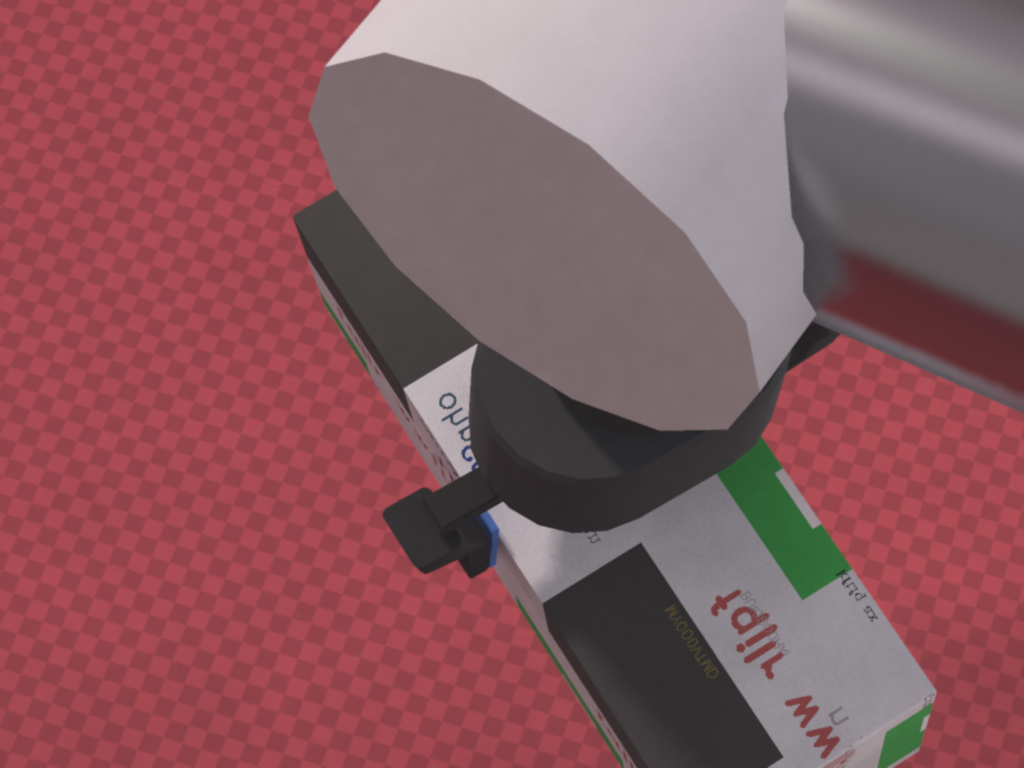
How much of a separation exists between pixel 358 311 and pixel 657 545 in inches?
3.93

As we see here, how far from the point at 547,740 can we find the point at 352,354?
27.8cm

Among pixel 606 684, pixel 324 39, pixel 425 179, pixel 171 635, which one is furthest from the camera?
pixel 324 39

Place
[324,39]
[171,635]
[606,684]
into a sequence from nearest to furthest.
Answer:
[606,684] → [171,635] → [324,39]

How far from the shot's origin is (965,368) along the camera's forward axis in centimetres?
53.3

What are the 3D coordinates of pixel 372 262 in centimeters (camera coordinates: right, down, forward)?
(-3.6, -3.2, 79.0)

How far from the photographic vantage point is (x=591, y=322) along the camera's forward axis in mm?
566

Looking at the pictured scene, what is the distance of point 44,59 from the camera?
1.966 metres

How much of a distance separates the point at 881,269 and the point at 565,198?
57 millimetres

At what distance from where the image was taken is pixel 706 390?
1.834 feet

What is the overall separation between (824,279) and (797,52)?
41mm

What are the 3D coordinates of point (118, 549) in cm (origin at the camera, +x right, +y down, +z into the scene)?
(-23.5, 9.9, 181.2)

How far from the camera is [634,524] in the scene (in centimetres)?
76.3

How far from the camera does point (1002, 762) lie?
5.755 feet

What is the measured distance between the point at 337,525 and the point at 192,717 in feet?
0.481

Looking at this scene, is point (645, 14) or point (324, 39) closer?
point (645, 14)

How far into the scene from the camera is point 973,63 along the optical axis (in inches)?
20.29

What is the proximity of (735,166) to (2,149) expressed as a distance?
146.5 centimetres

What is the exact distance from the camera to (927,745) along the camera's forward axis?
1.758 metres

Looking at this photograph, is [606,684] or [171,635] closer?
[606,684]

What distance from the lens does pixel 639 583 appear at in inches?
29.84

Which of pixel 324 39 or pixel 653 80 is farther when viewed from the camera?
pixel 324 39

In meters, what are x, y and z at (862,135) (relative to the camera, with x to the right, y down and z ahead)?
(0.060, -0.043, 0.520)
